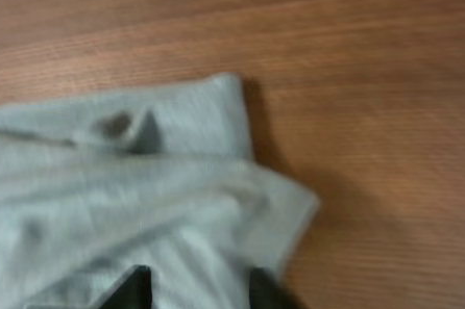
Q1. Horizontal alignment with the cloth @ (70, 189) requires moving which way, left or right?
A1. It's left for the cloth.

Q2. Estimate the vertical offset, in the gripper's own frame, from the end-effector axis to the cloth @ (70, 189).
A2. Move 2.4 cm down.

